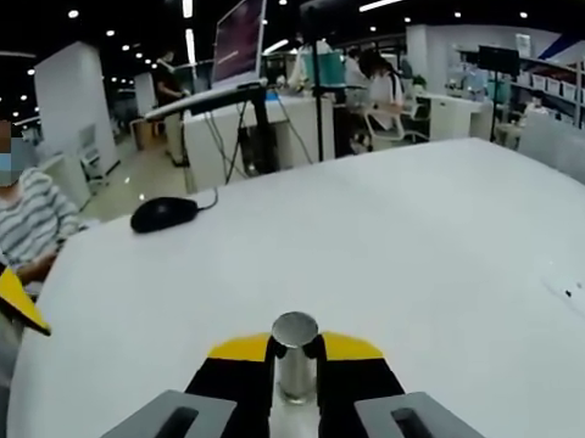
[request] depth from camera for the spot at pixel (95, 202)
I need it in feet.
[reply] 8.5
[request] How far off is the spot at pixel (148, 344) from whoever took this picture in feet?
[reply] 0.6
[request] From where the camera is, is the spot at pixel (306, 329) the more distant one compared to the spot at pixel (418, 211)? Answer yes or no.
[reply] No.
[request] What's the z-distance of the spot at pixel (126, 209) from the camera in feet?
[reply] 7.5
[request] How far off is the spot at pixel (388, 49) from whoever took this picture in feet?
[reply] 15.0
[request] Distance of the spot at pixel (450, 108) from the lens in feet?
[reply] 8.3
